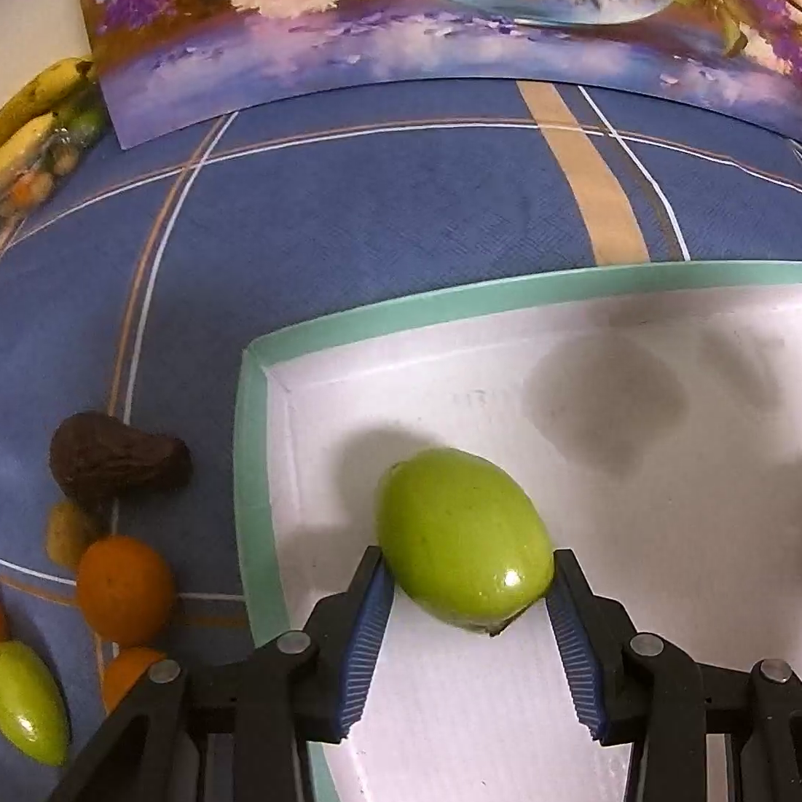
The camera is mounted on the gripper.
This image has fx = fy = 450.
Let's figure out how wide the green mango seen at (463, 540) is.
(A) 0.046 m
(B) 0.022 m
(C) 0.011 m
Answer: A
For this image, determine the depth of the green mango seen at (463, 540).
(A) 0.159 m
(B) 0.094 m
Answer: B
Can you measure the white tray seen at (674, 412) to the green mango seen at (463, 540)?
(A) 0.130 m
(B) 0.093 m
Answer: B
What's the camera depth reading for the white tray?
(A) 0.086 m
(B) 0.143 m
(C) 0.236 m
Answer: B
